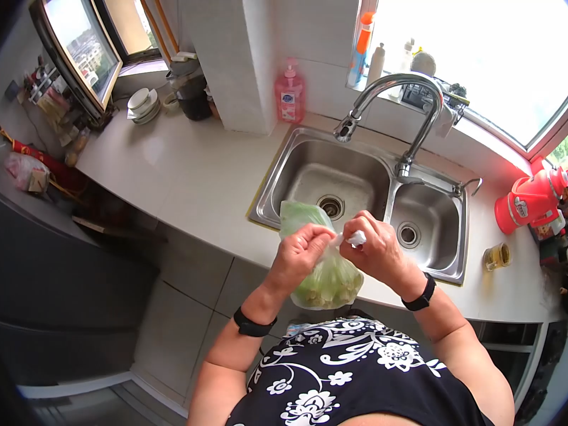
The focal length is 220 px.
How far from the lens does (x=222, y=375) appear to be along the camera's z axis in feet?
0.877

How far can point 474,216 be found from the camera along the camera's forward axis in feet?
1.996

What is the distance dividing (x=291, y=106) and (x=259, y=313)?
65.9 cm

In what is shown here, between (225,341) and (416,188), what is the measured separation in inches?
33.72

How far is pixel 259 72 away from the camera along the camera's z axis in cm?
52.6

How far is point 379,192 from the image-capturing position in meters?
0.790

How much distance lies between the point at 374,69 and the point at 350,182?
0.484 meters

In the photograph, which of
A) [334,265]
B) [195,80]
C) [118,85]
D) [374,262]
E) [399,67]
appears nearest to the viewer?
[374,262]

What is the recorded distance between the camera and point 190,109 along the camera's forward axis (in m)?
0.766

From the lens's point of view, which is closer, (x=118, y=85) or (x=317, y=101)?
(x=317, y=101)

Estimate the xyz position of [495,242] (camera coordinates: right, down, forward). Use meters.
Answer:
(0.817, 0.129, 0.543)

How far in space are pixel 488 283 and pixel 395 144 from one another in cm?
66.8

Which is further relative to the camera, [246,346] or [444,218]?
[444,218]

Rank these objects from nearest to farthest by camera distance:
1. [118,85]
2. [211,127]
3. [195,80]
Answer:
[195,80], [211,127], [118,85]

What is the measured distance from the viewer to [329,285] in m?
0.327

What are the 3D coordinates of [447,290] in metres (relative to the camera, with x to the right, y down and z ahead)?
(0.519, 0.259, 0.529)

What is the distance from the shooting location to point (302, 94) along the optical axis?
0.663 metres

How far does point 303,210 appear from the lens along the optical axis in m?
0.456

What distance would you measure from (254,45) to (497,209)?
1080 millimetres

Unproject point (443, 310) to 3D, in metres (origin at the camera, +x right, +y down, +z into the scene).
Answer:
(0.258, 0.164, 0.262)

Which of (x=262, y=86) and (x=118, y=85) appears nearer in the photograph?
(x=262, y=86)

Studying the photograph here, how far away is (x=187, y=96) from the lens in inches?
28.13

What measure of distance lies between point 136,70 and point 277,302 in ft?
5.174
